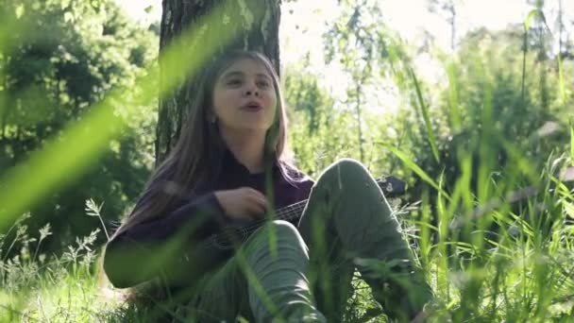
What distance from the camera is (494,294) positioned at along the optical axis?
1806 mm

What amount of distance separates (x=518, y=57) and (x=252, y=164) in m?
1.42

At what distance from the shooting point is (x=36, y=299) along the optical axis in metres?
3.21

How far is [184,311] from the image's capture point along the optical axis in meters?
2.67

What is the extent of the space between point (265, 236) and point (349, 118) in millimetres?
20260

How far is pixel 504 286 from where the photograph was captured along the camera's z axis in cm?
193

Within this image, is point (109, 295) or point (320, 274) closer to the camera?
point (320, 274)

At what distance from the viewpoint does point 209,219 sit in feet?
9.40

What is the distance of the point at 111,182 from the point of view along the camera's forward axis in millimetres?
21203

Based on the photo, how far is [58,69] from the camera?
21750 millimetres

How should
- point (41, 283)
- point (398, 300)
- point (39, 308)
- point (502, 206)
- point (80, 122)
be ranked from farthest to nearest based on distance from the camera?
1. point (80, 122)
2. point (41, 283)
3. point (39, 308)
4. point (398, 300)
5. point (502, 206)

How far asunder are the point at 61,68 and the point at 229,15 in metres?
18.8

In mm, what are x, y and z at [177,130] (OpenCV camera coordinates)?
(-466, -131, 3994)

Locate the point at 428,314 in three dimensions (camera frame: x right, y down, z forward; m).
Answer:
(0.29, 0.32, 1.95)

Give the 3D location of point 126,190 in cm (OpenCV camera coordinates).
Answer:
(-374, 67, 2184)

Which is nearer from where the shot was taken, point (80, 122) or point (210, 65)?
point (210, 65)

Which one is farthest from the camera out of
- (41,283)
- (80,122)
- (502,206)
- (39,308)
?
(80,122)

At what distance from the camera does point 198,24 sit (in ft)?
13.0

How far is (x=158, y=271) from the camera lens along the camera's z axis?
2.76 meters

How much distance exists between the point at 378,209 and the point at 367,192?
55 mm

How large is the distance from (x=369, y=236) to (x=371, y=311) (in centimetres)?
20

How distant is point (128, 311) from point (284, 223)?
73cm

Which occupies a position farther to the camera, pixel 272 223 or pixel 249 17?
pixel 249 17
